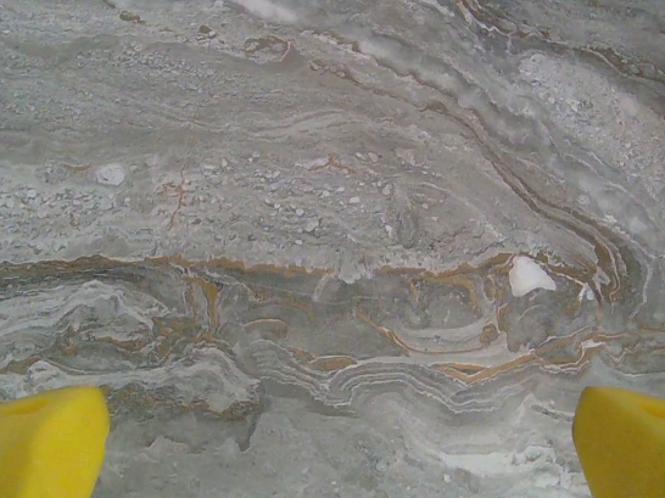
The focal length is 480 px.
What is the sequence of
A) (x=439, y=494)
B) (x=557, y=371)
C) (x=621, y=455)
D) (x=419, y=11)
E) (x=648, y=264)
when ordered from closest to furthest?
(x=621, y=455) < (x=439, y=494) < (x=557, y=371) < (x=648, y=264) < (x=419, y=11)

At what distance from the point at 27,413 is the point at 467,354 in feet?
0.500

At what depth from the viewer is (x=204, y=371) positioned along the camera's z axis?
0.171m

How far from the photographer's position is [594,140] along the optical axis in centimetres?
24.1

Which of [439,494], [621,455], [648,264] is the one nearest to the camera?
[621,455]

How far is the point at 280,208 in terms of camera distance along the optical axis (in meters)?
0.198

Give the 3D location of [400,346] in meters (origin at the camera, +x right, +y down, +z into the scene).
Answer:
(0.026, 0.038, 0.186)

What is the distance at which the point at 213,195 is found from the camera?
0.195 meters

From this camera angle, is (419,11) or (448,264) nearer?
(448,264)

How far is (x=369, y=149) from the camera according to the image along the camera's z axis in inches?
8.49

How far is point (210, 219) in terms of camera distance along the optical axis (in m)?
0.191

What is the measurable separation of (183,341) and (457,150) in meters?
0.147

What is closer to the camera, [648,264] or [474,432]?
[474,432]

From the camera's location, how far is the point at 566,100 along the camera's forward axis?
9.75 inches

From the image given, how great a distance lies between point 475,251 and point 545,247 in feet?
0.112

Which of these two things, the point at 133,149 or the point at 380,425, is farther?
the point at 133,149

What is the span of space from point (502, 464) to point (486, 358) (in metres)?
0.038

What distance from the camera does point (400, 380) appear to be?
0.182m

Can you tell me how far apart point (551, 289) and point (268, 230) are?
4.87 inches

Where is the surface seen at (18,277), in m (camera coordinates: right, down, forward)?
(-0.113, 0.010, 0.171)

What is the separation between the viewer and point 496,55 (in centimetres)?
25.0

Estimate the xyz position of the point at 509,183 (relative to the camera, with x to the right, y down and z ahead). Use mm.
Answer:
(83, -31, 222)
